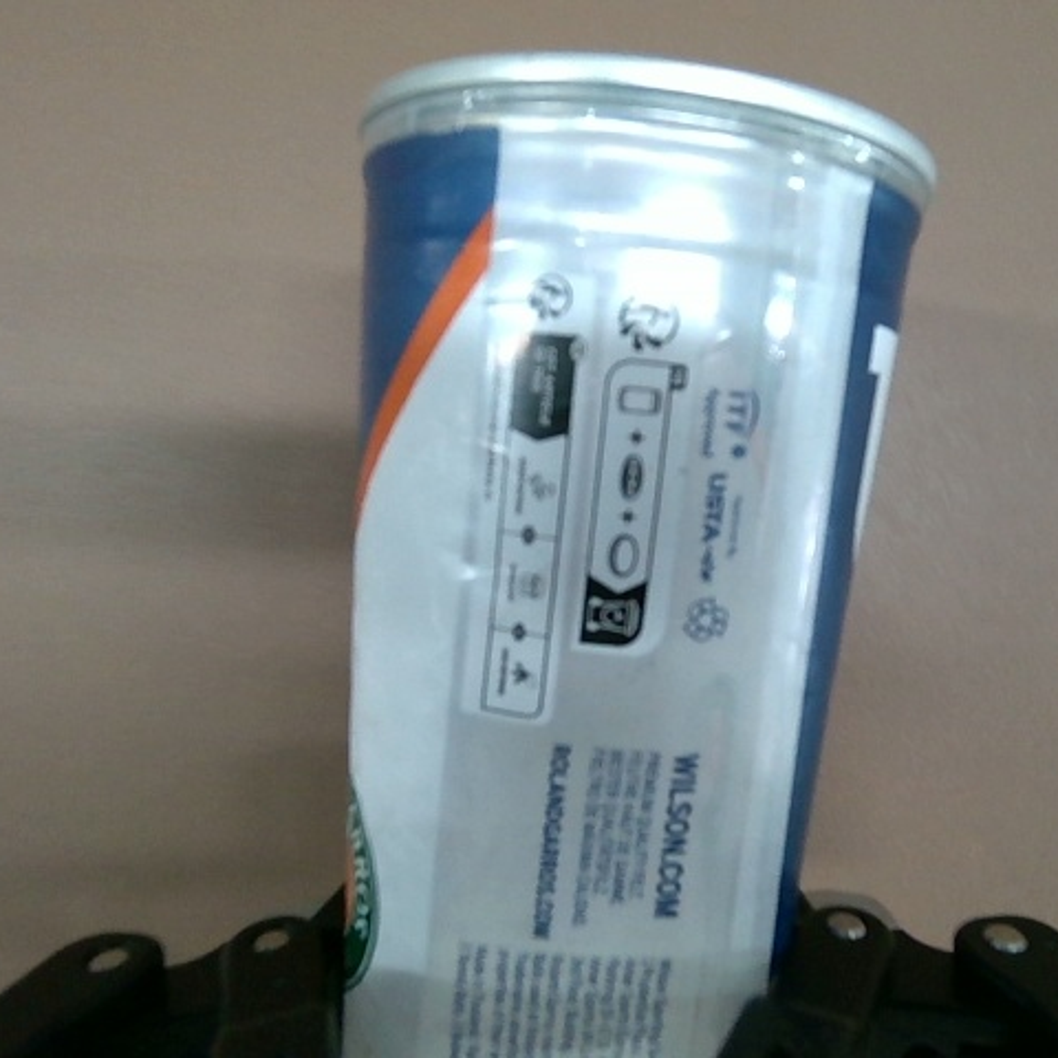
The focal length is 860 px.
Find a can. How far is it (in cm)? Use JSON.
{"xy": [635, 265], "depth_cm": 8.8}
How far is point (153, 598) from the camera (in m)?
0.20
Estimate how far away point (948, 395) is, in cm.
19.9
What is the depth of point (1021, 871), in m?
0.21
